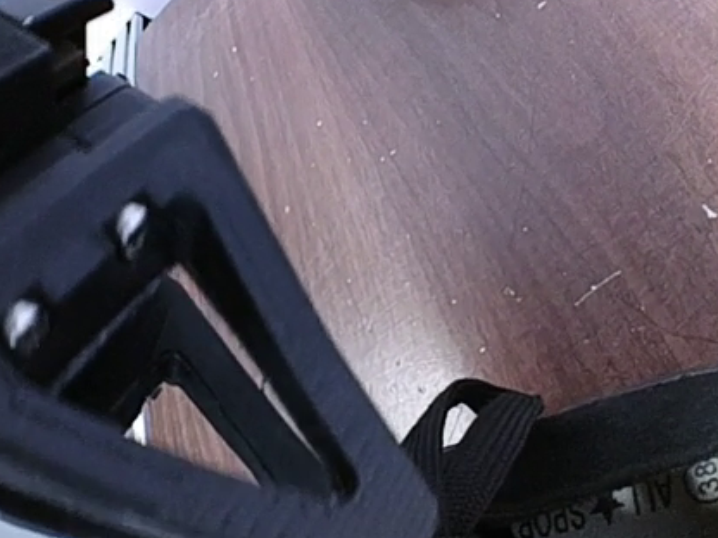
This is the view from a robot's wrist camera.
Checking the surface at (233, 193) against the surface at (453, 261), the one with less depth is the surface at (233, 193).
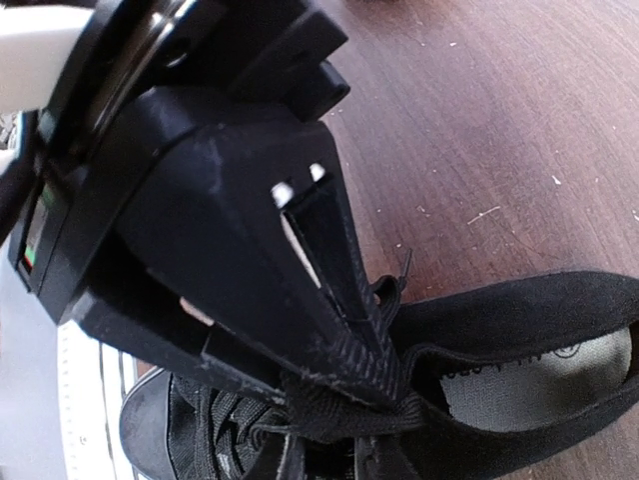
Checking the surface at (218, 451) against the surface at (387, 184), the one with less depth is the surface at (218, 451).
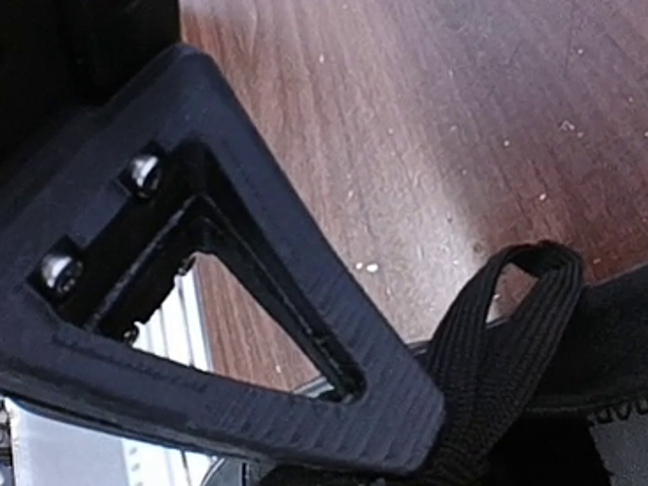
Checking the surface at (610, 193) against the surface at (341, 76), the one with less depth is the surface at (610, 193).
